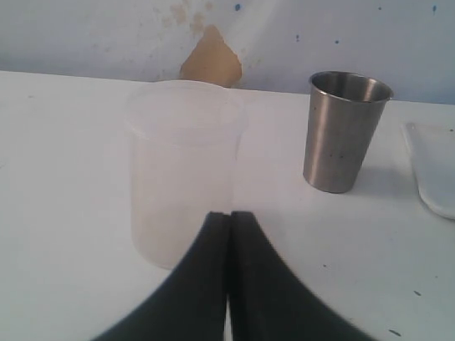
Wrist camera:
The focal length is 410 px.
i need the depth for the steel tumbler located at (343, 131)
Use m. That's 0.425 m.
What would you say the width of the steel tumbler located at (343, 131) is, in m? It's about 0.068 m across.
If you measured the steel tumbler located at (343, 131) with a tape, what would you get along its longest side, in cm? Maybe 13.9 cm.
